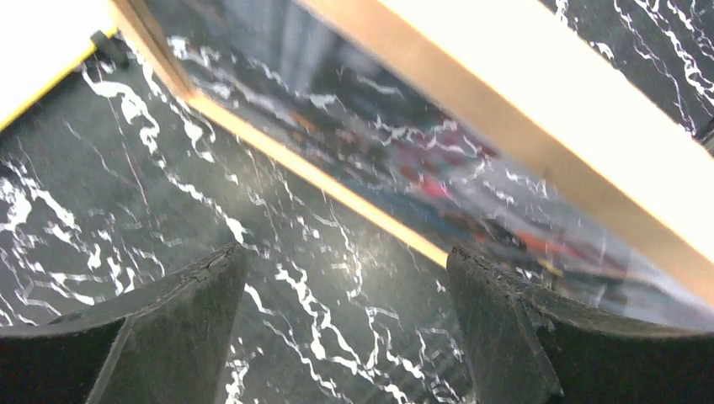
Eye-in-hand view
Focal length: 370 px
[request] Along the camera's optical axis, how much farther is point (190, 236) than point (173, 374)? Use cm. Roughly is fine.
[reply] 29 centimetres.
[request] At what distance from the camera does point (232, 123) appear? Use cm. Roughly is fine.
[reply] 38 centimetres.
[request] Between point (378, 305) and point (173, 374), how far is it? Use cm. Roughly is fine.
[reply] 35 centimetres.
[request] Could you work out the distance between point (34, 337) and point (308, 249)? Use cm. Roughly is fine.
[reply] 35 centimetres.
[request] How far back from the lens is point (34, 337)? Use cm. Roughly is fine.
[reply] 5 centimetres.
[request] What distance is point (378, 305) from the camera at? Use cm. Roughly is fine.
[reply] 42 centimetres.
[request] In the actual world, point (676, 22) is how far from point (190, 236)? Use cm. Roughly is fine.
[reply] 70 centimetres.
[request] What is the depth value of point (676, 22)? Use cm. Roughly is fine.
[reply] 50 centimetres.
